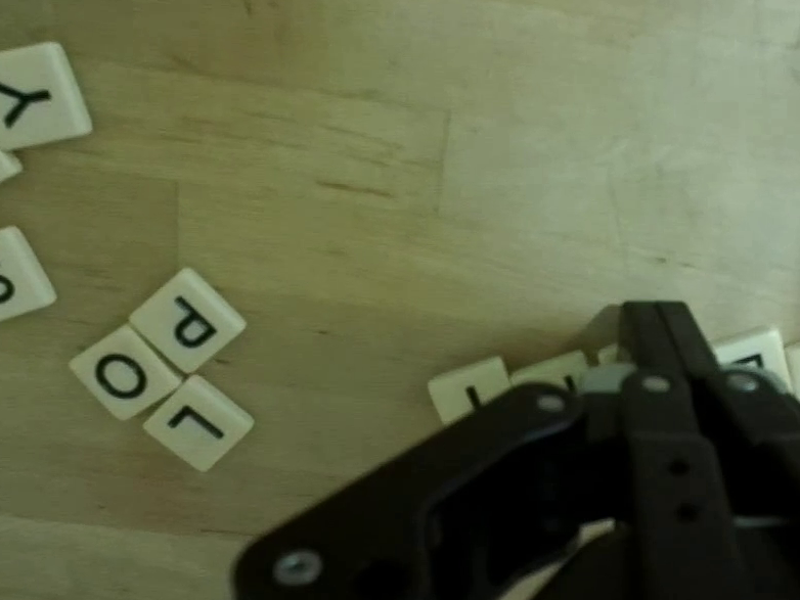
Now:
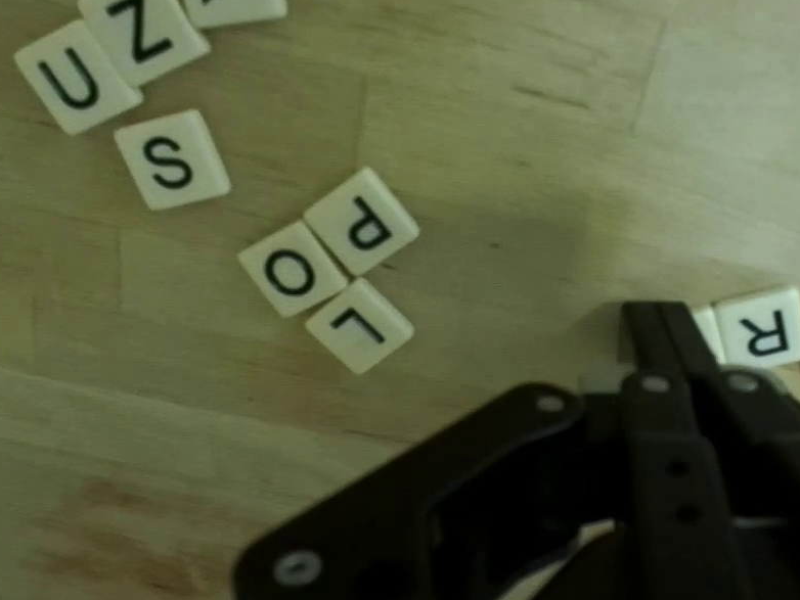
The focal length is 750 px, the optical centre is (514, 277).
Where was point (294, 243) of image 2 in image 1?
[122, 347]
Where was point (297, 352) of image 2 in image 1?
[139, 454]
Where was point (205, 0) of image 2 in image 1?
[9, 124]
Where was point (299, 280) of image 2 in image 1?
[131, 382]
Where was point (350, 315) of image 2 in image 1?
[186, 413]
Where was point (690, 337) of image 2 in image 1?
on the gripper
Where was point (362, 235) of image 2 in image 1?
[188, 333]
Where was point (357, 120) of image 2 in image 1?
[172, 223]
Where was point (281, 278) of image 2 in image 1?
[113, 382]
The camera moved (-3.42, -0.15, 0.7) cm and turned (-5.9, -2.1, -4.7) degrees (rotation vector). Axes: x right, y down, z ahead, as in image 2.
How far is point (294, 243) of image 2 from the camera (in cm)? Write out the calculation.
Match in image 1: (122, 347)
Lens distortion: small
Without the rotation = (122, 347) rotated by (5.9, 2.1, 4.7) degrees = (156, 239)
Parallax in x = 156 - 294 = -138 px
Pixels from centre = 156 - 514 = -358 px
Depth = (focal length · move right - pixels from centre · move ahead) / parallax = (750 · (-3.42) - (-358) · 0.7) / (-138) = (-2565 - (-250.6)) / (-138) = -2314.4 / (-138) = 16.8 cm
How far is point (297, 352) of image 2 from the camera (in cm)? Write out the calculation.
Match in image 1: (139, 454)
Lens distortion: small
Without the rotation = (139, 454) rotated by (5.9, 2.1, 4.7) degrees = (169, 343)
Parallax in x = 169 - 297 = -128 px
Pixels from centre = 169 - 514 = -345 px
Depth = (focal length · move right - pixels from centre · move ahead) / parallax = (750 · (-3.42) - (-345) · 0.7) / (-128) = (-2565 - (-241.5)) / (-128) = -2323.5 / (-128) = 18.2 cm
